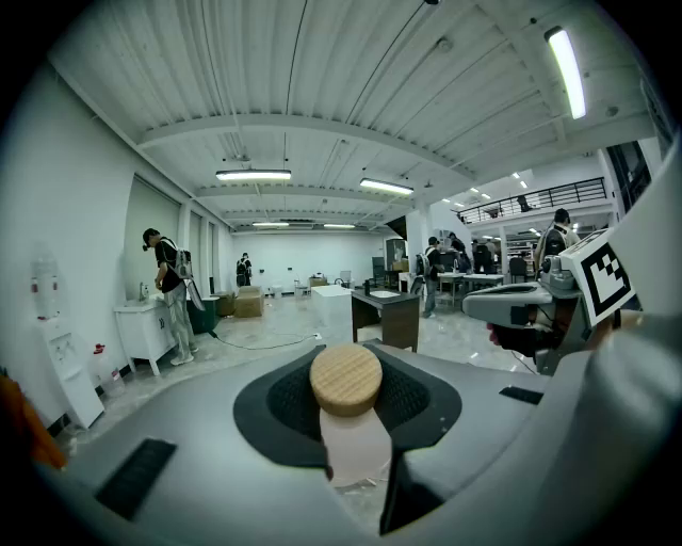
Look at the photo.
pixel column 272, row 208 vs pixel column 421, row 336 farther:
pixel column 272, row 208
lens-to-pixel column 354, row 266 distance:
629 centimetres
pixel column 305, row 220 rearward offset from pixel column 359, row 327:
322 centimetres
